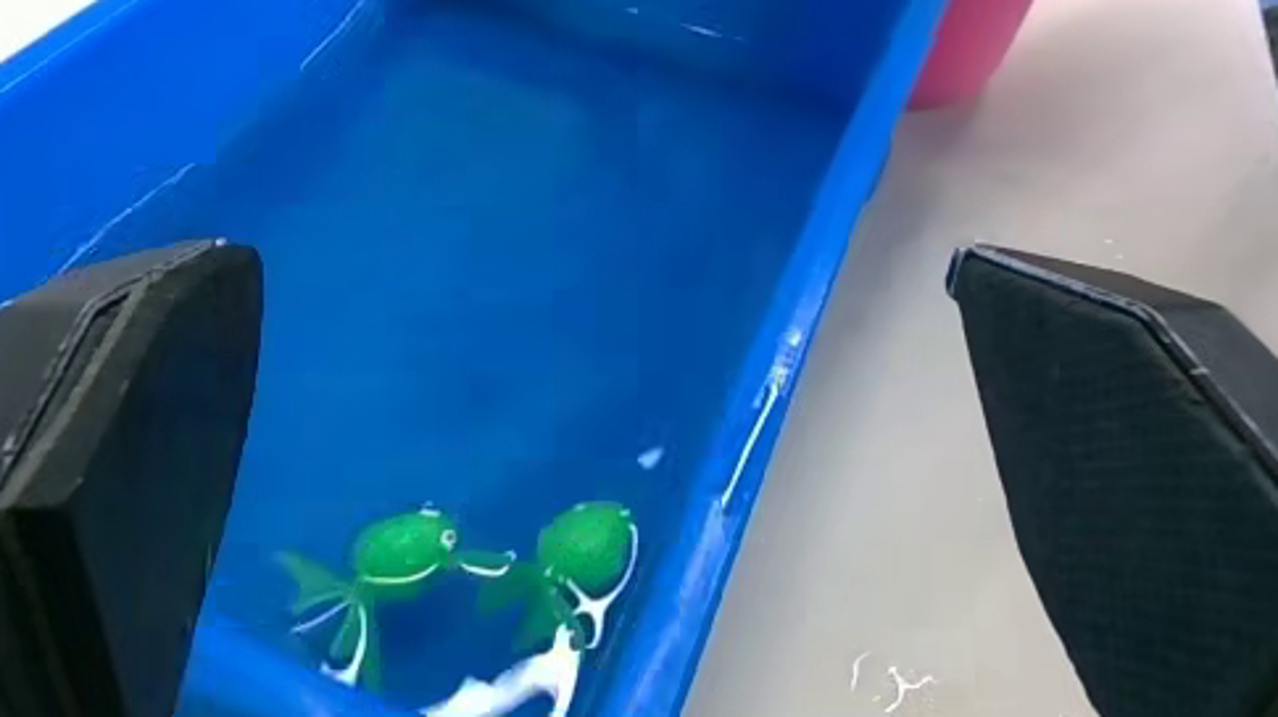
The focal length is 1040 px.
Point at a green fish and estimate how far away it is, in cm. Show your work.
Location: (586, 549)
Opposite edges: (514, 642), (630, 520)
Apparent size = sqrt((630 - 514)^2 + (642 - 520)^2) = 168 px
Physical size: about 3.6 cm
Depth = focal length * physical size / apparent size = 1040 * 3.6 / 168 = 22.3 cm
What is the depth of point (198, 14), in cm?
28.7
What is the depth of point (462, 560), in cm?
22.3
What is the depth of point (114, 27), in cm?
25.5
